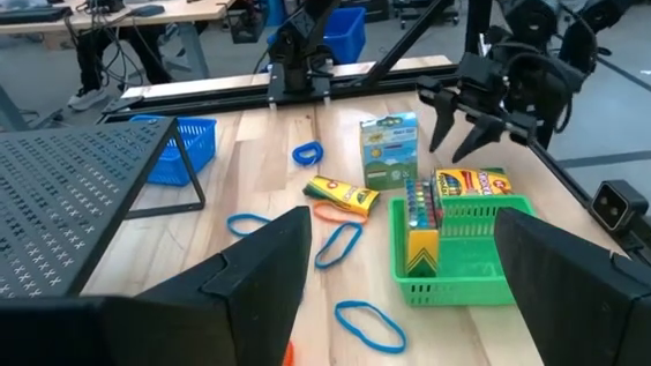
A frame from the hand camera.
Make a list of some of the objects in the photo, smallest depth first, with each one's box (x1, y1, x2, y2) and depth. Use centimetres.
black perforated metal stand: [0, 118, 205, 298], 31.6 cm
yellow crayon box: [406, 229, 439, 277], 33.6 cm
green plastic basket: [389, 195, 534, 306], 40.7 cm
yellow crayon box: [433, 169, 514, 199], 47.4 cm
yellow crayon box: [302, 175, 379, 217], 48.7 cm
wooden desk: [85, 76, 620, 366], 57.8 cm
blue rubber band: [292, 141, 324, 166], 59.7 cm
blue plastic basket: [130, 115, 216, 186], 60.3 cm
black keyboard: [0, 7, 72, 25], 165.3 cm

